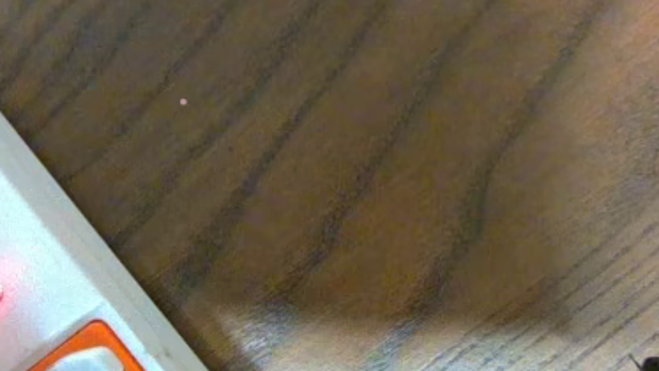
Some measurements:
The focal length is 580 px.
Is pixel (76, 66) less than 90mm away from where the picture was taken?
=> No
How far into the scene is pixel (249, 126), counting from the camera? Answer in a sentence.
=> It's roughly 117mm from the lens.
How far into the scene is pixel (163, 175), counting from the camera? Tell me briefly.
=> Maybe 118mm.
